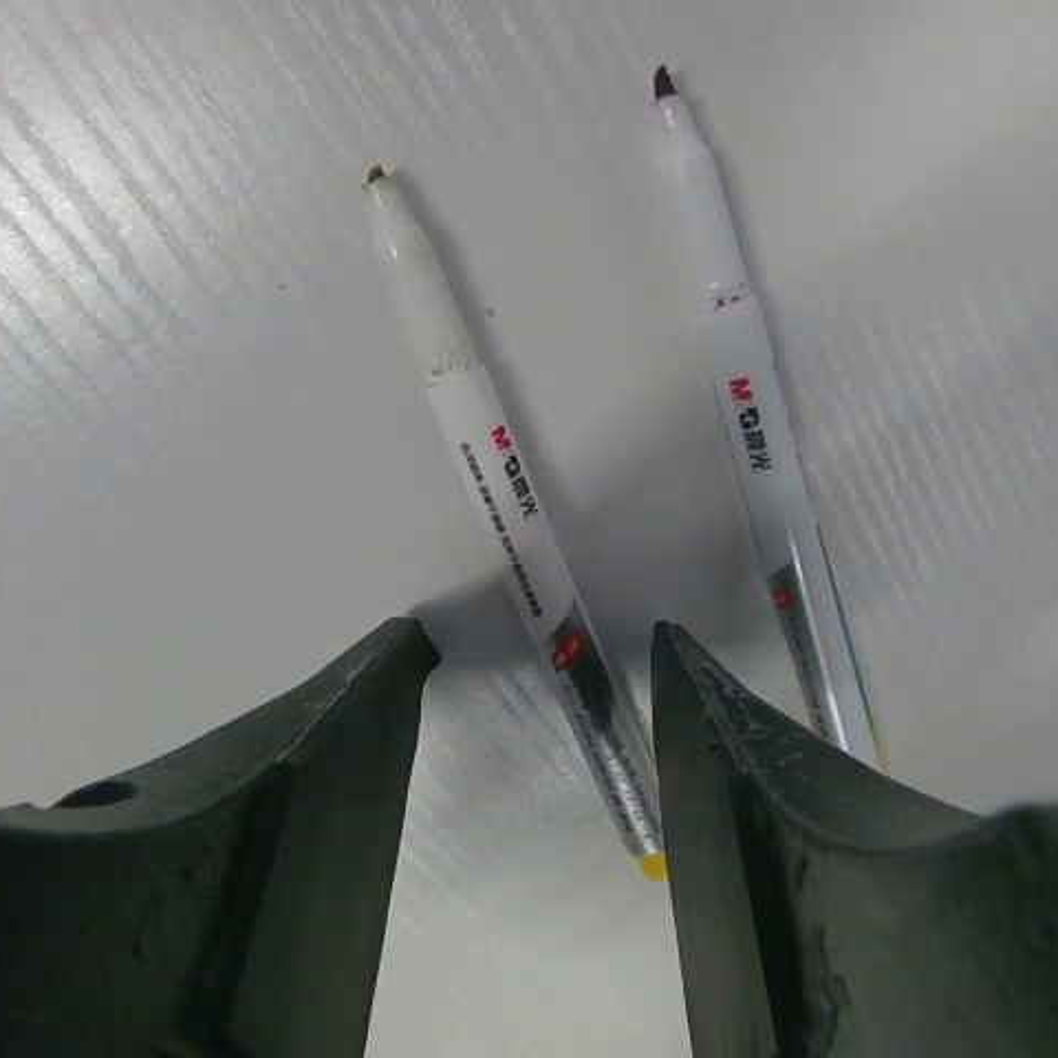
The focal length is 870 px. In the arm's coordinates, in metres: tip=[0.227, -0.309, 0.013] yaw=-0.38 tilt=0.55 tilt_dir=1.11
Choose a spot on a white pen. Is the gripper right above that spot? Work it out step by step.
White pen: pixel (609, 728)
Where the gripper would land: (578, 643)
Gap right in the picture ~ 0.005 m
Gap up in the picture ~ -0.016 m
Picture right, in the arm's axes = (cos(yaw), sin(yaw)) = (cos(-0.38), sin(-0.38)) = (0.929, -0.371)
Picture up, in the arm's axes = (-sin(yaw), cos(yaw)) = (0.371, 0.929)
Move = gap right * picture right + gap up * picture up = 0.005 * (0.929, -0.371) + (-0.016) * (0.371, 0.929) = (-0.001, -0.017) m
Target = tip + move = (0.227, -0.309) + (-0.001, -0.017) = (0.226, -0.326) m
Length of the move = sqrt((-0.001)**2 + (-0.017)**2) = 0.017 m
Lined up (within 0.02 m)? 0.017 < 0.02, so yes
